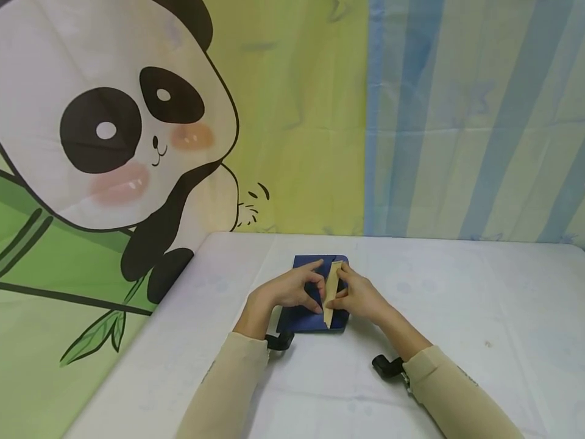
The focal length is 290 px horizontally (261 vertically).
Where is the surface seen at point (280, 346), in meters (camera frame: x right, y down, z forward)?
(-0.020, 0.249, 0.508)

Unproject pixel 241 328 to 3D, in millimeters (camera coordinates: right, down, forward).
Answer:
(-83, 200, 478)

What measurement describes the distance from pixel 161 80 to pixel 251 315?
529 millimetres

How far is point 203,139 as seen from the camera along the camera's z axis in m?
0.676

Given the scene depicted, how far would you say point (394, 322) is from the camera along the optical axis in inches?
17.87

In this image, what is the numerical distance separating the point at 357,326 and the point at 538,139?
0.555 metres

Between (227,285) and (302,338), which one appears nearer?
(302,338)

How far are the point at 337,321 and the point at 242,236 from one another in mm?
405

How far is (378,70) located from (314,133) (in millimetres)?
183

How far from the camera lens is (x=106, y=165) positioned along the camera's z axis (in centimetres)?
48.4

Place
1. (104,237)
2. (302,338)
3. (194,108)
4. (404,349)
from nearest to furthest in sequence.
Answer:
(404,349) → (104,237) → (302,338) → (194,108)

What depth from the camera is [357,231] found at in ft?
2.555

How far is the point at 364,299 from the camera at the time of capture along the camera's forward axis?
1.641ft

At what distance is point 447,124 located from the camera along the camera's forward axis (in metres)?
0.546

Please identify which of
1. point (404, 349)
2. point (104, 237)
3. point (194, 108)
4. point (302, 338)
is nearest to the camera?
point (404, 349)

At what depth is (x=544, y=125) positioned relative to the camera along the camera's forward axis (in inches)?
20.40

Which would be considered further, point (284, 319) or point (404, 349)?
point (284, 319)

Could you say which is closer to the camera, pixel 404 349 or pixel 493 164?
pixel 404 349

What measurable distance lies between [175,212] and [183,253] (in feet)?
0.407

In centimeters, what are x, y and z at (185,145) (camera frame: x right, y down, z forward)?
(-24.5, -19.0, 68.3)

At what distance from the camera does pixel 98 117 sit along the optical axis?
1.524ft

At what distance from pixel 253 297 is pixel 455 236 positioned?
0.555 m

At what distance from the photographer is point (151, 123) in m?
0.570
